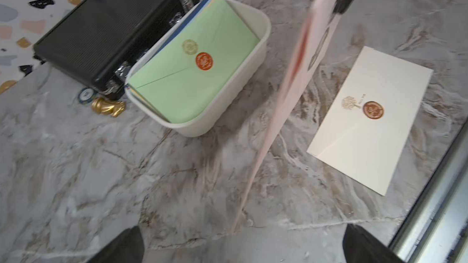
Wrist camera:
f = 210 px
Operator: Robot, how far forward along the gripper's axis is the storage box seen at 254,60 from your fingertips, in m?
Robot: about 0.289m
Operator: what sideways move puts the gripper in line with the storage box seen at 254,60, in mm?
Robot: right by 20mm
